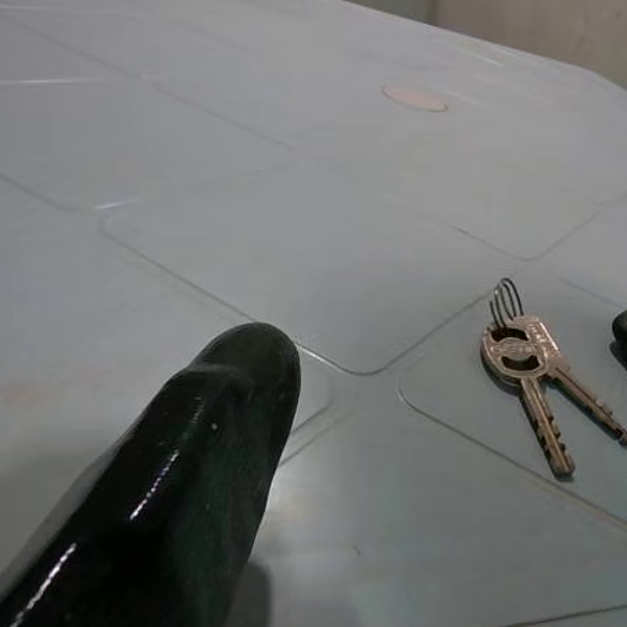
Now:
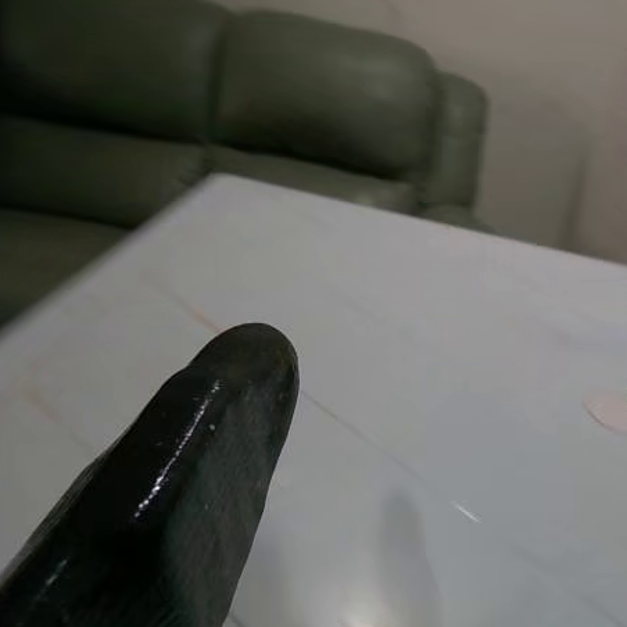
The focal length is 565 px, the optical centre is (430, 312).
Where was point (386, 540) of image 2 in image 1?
[136, 135]
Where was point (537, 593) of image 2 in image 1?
[298, 177]
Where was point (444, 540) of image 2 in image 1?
[204, 142]
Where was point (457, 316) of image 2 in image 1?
[255, 29]
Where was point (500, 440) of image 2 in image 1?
[282, 98]
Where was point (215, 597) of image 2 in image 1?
on the gripper
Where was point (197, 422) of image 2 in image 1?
on the gripper
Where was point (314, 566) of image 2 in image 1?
[44, 140]
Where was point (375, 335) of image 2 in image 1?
[150, 23]
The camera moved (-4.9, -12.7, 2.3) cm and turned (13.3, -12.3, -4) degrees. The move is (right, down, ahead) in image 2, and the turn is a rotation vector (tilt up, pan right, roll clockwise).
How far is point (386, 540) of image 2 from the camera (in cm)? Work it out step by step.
In image 1: (136, 135)
Lens distortion: small
Corrected for the turn = (136, 135) rotated by (-13.3, 12.3, 4) degrees = (293, 266)
Disparity in y = 266 - 540 = -274 px
Pixels from centre = 266 - 312 = -46 px
Depth = (focal length × move down - pixels from centre × move ahead) / disparity = (565 × (-12.7) - (-46) × 2.3) / (-274) = (-7175.5 - (-105.8)) / (-274) = -7069.7 / (-274) = 25.8 cm
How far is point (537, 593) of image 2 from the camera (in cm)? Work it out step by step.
In image 1: (298, 177)
Lens distortion: small
Corrected for the turn = (298, 177) rotated by (-13.3, 12.3, 4) degrees = (429, 308)
Disparity in y = 308 - 593 = -285 px
Pixels from centre = 308 - 312 = -4 px
Depth = (focal length × move down - pixels from centre × move ahead) / disparity = (565 × (-12.7) - (-4) × 2.3) / (-285) = (-7175.5 - (-9.2)) / (-285) = -7166.3 / (-285) = 25.1 cm
